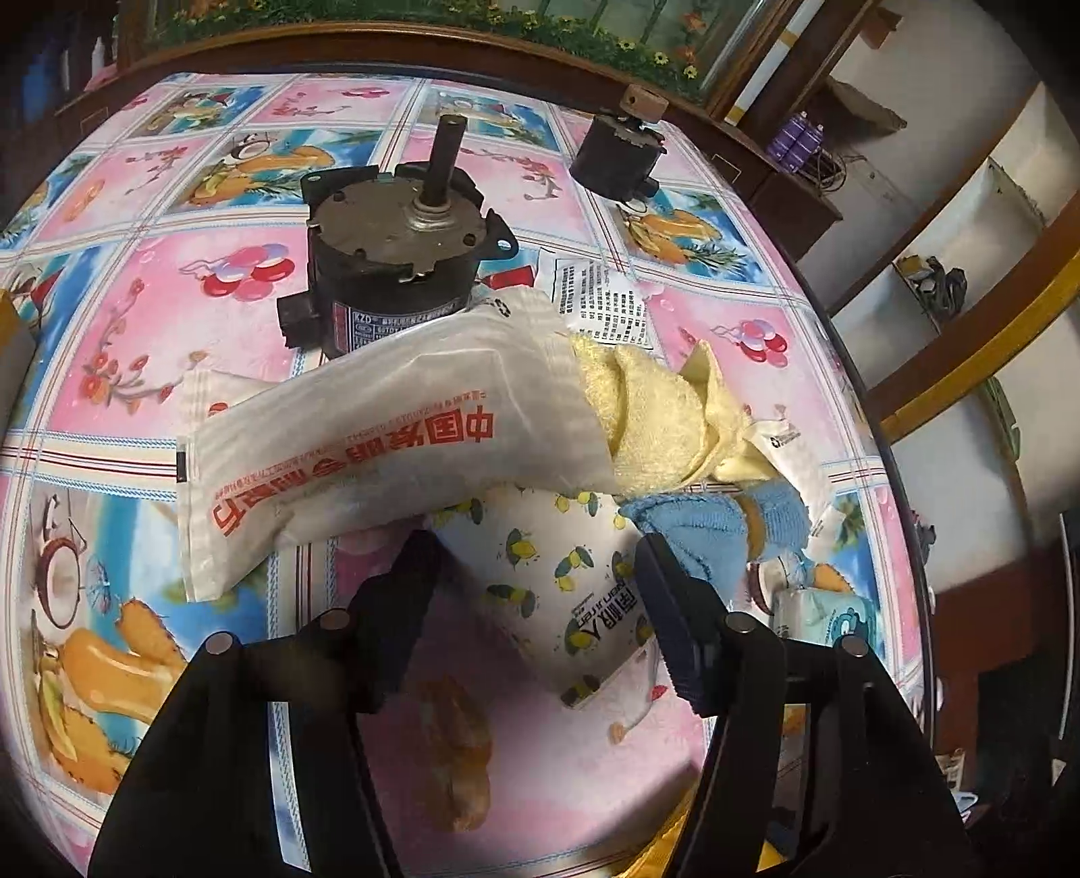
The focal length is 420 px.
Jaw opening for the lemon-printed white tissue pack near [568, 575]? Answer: Approximately 50 mm.
